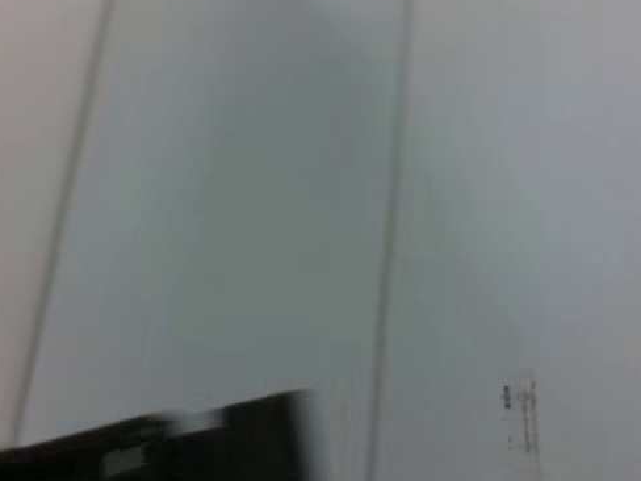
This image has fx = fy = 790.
What depth would a depth sensor at the camera report for the surface at (528, 404)? Tell me briefly.

48.9 cm or so.

What depth would a depth sensor at the camera report for the surface at (244, 151)? Tell me briefly.

70.6 cm or so.

What depth would a depth sensor at the camera report for the surface at (99, 408)? Tell me briefly.

71.7 cm or so.

